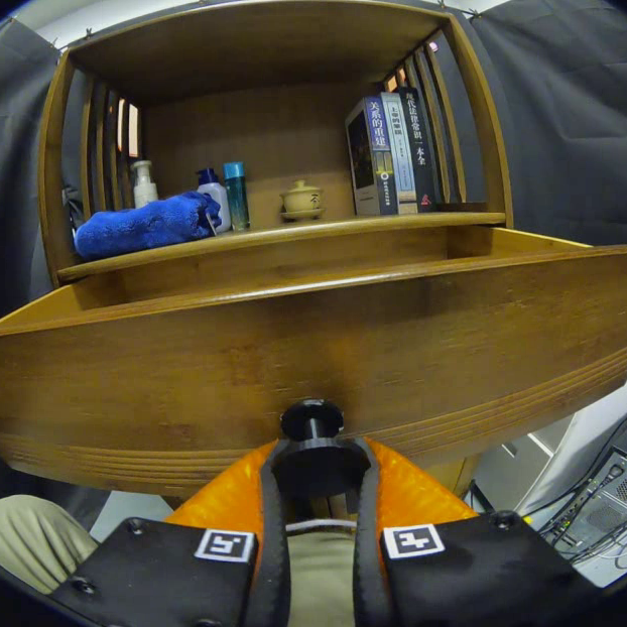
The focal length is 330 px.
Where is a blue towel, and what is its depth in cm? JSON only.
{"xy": [170, 221], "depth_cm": 31.0}
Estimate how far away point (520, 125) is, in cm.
78.8
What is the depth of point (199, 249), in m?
0.29
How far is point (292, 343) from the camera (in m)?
0.13
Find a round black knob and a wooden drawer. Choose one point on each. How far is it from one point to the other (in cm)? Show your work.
Round black knob: at (314, 417), depth ≈ 13.9 cm
Wooden drawer: at (457, 327), depth ≈ 13.9 cm
Offset in the image plane ≈ 7.9 cm
Depth offset = 13.9 - 13.9 = 0.0 cm
Distance = √(offset in the image plane² + depth offset²) = √(7.9² + 0.0²) = 7.9 cm
